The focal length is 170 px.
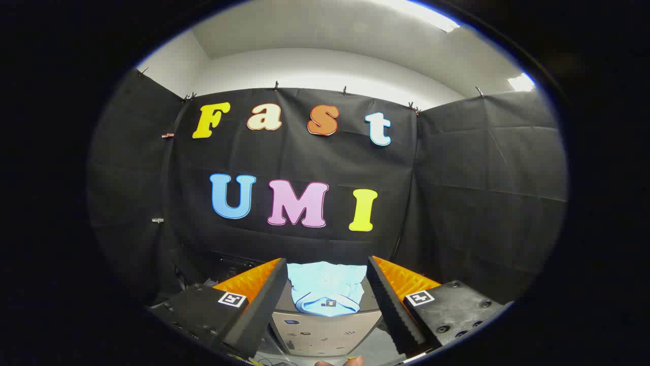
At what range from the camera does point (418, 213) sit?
95.7 centimetres

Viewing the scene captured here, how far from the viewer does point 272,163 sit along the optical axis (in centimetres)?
94.3

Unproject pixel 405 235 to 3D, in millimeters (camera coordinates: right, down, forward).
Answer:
(523, 359, 1017)

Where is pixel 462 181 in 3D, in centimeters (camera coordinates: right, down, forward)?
(70.3, -5.2, 67.4)

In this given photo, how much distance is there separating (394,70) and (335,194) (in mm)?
1479

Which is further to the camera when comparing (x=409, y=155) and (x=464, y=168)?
(x=409, y=155)

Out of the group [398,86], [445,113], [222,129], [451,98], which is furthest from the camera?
[451,98]

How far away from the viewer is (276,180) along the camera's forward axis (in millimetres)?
947

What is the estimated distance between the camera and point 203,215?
2.786 feet

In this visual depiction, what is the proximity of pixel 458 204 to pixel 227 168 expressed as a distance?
1.354 m

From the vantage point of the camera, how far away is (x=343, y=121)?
1001 millimetres

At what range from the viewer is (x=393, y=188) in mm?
1046

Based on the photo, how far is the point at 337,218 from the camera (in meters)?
1.001

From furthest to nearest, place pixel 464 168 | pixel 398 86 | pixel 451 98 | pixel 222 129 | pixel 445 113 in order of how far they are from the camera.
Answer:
pixel 451 98
pixel 398 86
pixel 222 129
pixel 445 113
pixel 464 168

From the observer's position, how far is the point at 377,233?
104.0 cm

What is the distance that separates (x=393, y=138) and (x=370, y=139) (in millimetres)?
177

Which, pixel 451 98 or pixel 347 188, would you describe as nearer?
pixel 347 188

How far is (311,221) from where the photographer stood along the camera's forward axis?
977 millimetres

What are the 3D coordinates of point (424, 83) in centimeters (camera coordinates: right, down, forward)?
(98.2, -126.7, 115.6)

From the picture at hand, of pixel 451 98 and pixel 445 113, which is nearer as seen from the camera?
pixel 445 113

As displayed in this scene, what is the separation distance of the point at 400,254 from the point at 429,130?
101.5cm

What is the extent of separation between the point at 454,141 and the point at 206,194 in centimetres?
156.5

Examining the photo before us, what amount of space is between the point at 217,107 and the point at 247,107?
0.260m
